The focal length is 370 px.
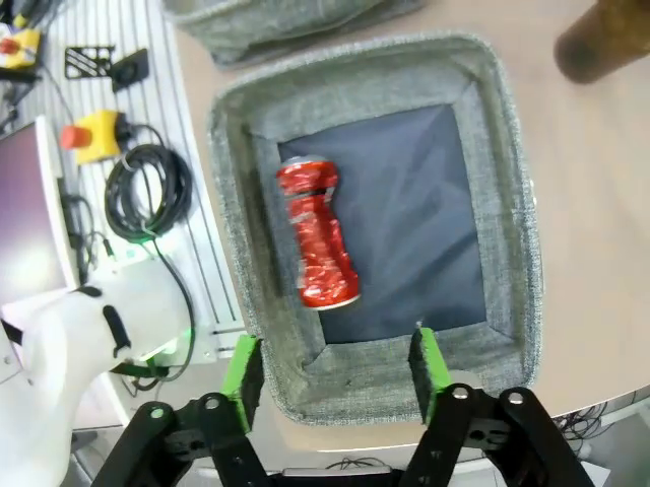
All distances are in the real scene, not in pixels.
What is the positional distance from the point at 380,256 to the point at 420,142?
0.354 feet

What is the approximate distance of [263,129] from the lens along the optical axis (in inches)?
12.61

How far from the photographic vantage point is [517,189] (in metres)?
0.244

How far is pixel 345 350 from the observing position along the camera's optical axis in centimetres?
35.3

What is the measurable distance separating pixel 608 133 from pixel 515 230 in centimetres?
15.6

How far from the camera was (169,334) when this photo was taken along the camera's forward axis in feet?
1.668

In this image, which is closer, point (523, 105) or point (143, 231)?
point (523, 105)

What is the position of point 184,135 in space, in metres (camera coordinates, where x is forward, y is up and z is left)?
(0.502, 0.170, 0.209)

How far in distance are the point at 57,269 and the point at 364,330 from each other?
0.554 m

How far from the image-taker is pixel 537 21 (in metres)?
0.262

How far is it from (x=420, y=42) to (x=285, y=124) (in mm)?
144

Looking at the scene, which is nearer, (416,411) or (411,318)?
(416,411)

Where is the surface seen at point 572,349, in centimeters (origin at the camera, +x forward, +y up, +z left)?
(31.7, -10.4, -25.9)

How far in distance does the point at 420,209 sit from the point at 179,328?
0.407 meters

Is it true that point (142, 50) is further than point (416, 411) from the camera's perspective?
Yes

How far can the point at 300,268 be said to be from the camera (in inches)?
12.33

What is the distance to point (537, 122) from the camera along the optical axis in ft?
0.935

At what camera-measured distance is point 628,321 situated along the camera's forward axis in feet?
0.974

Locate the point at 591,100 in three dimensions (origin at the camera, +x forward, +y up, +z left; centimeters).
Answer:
(26.7, 14.3, -25.5)

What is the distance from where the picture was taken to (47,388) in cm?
28.1

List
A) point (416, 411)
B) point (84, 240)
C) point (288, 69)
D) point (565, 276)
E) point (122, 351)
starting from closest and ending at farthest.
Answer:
point (288, 69) < point (416, 411) < point (565, 276) < point (122, 351) < point (84, 240)

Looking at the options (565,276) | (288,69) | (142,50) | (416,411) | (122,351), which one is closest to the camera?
(288,69)

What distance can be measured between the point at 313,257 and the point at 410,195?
0.101 meters
